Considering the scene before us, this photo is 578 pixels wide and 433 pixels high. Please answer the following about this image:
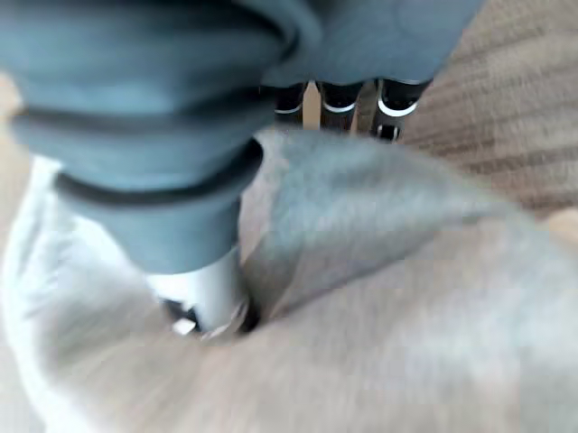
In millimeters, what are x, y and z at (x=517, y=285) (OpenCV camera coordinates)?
(69, 15, 81)

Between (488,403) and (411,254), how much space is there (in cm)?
4.0

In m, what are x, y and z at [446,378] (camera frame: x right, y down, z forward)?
(0.041, 0.035, 0.069)

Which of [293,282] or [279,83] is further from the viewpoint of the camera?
[293,282]

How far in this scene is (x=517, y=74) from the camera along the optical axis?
1.128 feet

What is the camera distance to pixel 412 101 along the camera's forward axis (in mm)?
118

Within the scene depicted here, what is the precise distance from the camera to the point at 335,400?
0.067 m

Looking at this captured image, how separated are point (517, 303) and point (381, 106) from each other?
76mm

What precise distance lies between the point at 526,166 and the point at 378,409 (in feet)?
1.257

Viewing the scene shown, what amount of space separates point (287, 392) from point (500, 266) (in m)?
0.070

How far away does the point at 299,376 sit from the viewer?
2.83 inches

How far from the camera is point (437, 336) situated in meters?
0.075

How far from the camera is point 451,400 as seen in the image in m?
0.065

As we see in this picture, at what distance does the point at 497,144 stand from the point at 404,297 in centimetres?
36.9

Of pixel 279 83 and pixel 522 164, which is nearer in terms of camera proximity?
pixel 279 83

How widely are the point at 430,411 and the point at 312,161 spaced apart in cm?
7.6

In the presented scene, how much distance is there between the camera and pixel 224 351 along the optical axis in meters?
0.080

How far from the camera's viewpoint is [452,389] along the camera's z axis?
0.068 meters

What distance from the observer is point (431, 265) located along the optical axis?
86 mm

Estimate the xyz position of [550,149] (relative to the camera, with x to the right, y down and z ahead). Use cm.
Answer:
(30.3, -9.3, 31.2)
